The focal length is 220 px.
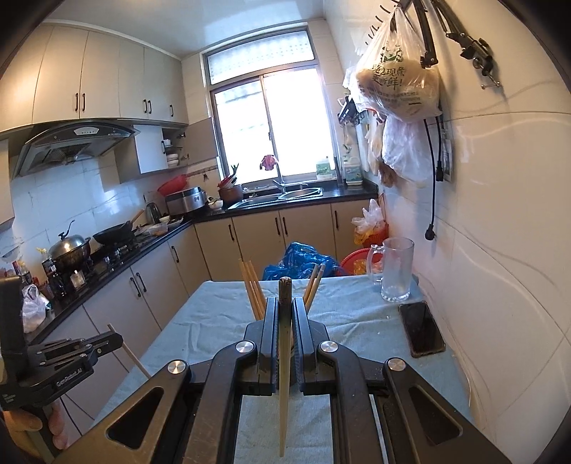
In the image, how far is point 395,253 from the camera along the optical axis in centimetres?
45.3

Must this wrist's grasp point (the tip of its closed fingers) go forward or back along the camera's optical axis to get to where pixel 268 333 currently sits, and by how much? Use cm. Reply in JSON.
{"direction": "back", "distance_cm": 4.1}

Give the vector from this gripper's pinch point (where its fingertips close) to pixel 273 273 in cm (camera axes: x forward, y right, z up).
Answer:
(85.1, -3.7, -8.5)

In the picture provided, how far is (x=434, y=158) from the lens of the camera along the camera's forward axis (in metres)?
0.496

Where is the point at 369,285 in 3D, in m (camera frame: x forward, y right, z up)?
(0.587, 0.252, -0.111)

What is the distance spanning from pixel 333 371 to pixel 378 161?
3.497 feet

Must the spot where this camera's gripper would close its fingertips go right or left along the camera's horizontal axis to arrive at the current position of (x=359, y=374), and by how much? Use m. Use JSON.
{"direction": "right", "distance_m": 0.025}

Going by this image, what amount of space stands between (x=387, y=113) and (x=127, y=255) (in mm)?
1428

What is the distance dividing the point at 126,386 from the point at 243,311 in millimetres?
381

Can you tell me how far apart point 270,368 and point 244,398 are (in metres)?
0.349

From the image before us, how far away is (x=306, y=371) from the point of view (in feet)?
0.226

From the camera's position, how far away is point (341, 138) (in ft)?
5.573

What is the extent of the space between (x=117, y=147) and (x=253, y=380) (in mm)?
2023

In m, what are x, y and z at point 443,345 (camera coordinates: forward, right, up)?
(0.318, 0.325, -0.199)

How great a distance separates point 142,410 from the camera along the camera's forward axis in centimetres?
4.5

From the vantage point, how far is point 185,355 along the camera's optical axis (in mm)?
434

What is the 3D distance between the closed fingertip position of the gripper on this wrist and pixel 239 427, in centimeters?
30.5

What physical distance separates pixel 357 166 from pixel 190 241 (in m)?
1.494

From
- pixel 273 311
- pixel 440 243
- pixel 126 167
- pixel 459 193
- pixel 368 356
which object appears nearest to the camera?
pixel 273 311

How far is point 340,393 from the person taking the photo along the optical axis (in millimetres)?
54

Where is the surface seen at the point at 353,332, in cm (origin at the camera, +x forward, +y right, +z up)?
(43.6, 15.8, -18.8)

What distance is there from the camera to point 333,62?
144.9cm

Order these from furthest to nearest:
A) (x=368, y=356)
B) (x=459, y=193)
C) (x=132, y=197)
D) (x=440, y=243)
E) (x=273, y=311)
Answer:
(x=132, y=197), (x=440, y=243), (x=459, y=193), (x=368, y=356), (x=273, y=311)

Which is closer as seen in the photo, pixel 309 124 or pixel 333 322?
pixel 333 322

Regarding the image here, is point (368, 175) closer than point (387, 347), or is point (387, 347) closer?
point (387, 347)

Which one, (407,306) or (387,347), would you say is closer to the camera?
(387,347)

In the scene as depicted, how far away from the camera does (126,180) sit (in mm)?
1427
